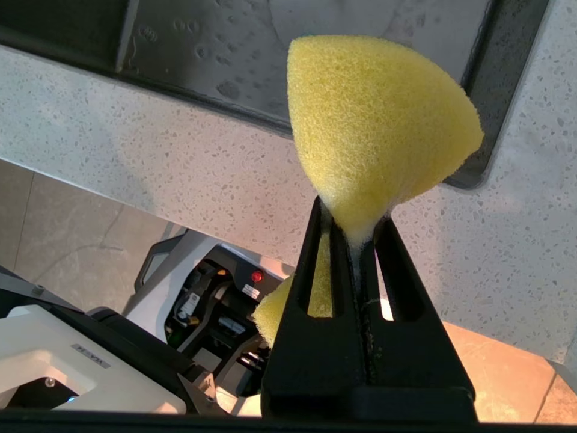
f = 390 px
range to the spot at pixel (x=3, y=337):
13.5 inches
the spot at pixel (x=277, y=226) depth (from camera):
12.8 inches
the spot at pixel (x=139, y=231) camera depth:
55.3 inches
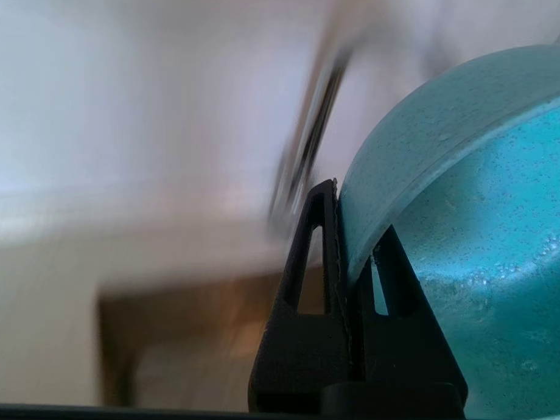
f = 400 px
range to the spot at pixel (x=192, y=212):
21.9 inches
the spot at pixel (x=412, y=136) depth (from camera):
3.5 inches
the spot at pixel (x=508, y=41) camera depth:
21.1 inches
